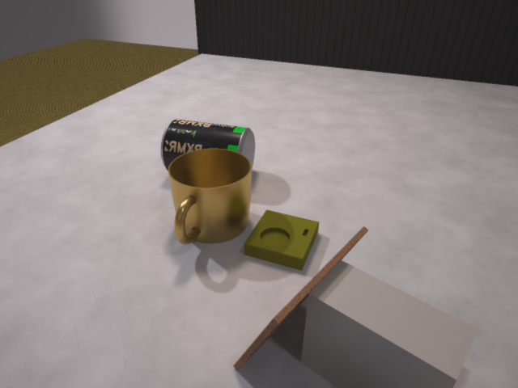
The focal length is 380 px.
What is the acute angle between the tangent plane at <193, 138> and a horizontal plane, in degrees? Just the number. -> 41
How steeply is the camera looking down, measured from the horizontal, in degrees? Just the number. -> 33
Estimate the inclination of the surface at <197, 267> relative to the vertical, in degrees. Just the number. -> 90
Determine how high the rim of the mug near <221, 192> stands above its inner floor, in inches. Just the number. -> 3
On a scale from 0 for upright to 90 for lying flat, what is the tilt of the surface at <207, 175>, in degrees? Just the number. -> 3
